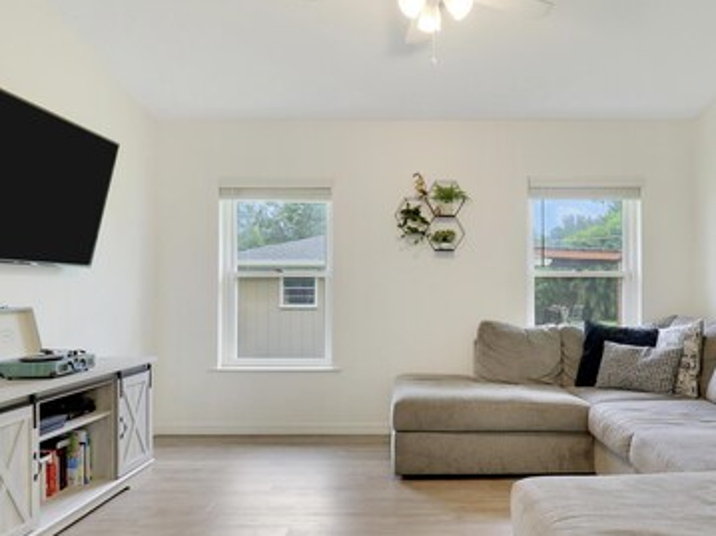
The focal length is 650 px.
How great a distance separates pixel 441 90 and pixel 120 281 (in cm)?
256

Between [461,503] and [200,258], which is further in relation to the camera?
[200,258]

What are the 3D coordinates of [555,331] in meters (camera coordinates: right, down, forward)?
(1.43, 0.46, 4.54)

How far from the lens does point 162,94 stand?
15.5 feet

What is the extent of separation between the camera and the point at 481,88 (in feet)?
14.7

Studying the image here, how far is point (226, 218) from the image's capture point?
16.9ft

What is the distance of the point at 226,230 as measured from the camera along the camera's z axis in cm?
515

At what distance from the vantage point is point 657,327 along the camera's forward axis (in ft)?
14.5

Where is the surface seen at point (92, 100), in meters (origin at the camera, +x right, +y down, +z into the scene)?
(-1.61, -1.02, 4.20)

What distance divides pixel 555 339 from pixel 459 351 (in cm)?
75

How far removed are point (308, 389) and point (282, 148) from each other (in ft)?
6.08

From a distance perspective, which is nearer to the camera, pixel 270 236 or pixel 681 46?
pixel 681 46

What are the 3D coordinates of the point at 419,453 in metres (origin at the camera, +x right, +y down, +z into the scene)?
(0.37, 1.10, 3.74)

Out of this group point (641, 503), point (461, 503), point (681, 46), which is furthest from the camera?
point (681, 46)

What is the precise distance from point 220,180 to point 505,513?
3.27 metres

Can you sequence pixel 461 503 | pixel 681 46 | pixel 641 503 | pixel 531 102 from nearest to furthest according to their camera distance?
pixel 641 503 < pixel 461 503 < pixel 681 46 < pixel 531 102

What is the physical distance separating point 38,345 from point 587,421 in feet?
9.92

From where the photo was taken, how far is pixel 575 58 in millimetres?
4088

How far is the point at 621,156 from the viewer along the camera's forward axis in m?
4.86

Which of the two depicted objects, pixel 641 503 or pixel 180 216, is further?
pixel 180 216

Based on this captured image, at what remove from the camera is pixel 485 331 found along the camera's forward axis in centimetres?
463

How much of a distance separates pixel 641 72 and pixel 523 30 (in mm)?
963

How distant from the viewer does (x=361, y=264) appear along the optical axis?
496 cm
